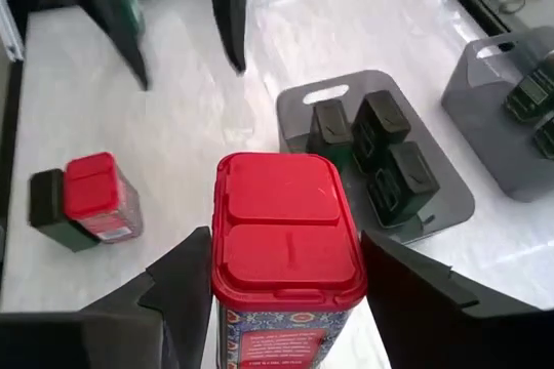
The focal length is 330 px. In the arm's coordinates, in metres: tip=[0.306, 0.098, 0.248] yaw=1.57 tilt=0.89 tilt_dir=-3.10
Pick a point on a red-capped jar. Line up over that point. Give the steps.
Red-capped jar: at (285, 241)
Where the gripper would land: (287, 242)
Gap right in the picture ≈ -0.002 m
Gap up in the picture ≈ -0.004 m
Picture right, in the arm's axes = (cos(yaw), sin(yaw)) = (cos(1.57), sin(1.57)) = (0.001, 1.000)
Picture up, in the arm's axes = (-sin(yaw), cos(yaw)) = (-1.000, 0.001)
Move = gap right × picture right + gap up × picture up = -0.002 × (0.001, 1.000) + (-0.004) × (-1.000, 0.001) = (0.004, -0.002) m
Goal = tip + move = (0.306, 0.098) + (0.004, -0.002) = (0.310, 0.096) m
Length of the move = √(0.004² + (-0.002)²) = 0.004 m
Already lined up (within 0.02 m)? 0.004 < 0.02, so yes
